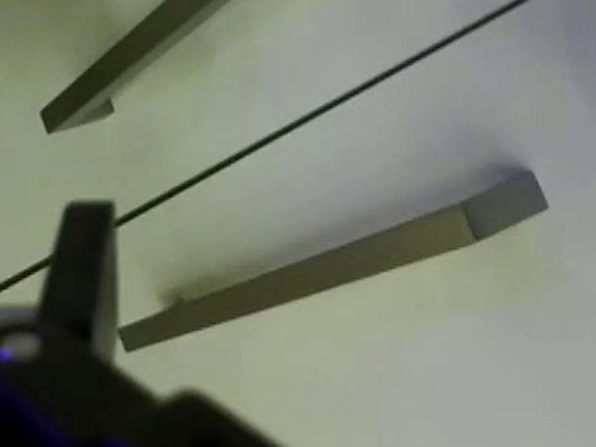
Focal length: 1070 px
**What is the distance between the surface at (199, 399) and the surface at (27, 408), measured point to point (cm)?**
Close to 1.8 cm.

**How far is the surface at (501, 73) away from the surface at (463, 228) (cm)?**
It's about 4.6 cm.

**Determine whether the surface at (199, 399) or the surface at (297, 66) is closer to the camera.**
It's the surface at (199, 399).

